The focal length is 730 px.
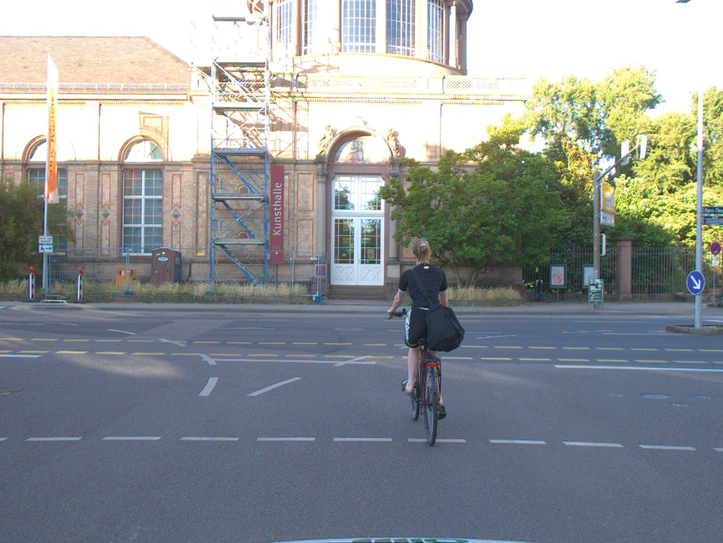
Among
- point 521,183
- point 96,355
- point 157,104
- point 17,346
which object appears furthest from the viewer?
point 157,104

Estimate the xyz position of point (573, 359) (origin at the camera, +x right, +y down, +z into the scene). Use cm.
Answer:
(377, 150, 1294)

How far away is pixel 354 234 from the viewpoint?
36432 mm

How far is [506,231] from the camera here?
3368 centimetres

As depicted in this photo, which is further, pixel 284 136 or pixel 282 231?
pixel 284 136

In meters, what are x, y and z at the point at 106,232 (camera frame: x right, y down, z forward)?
(-12.90, -1.89, 37.15)

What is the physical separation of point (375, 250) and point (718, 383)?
26.3 metres

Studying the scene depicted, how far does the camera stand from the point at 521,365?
1204cm

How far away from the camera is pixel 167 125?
37.1 meters

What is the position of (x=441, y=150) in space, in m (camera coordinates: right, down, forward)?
(4.00, -5.75, 36.16)

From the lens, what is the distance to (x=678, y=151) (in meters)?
65.1

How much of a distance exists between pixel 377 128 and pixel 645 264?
15.9 meters

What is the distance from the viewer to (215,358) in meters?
12.8

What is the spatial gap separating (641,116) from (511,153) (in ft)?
109

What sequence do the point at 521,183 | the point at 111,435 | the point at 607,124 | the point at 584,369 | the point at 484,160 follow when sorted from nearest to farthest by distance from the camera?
the point at 111,435, the point at 584,369, the point at 521,183, the point at 484,160, the point at 607,124

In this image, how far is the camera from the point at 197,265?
36.0 meters

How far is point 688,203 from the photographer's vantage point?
48.5 metres

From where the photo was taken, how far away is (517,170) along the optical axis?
36.0m

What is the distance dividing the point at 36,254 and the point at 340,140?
15.5 meters

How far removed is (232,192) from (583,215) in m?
19.4

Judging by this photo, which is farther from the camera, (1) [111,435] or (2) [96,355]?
(2) [96,355]

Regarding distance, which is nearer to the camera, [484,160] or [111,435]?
[111,435]

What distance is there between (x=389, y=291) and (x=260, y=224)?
7129mm
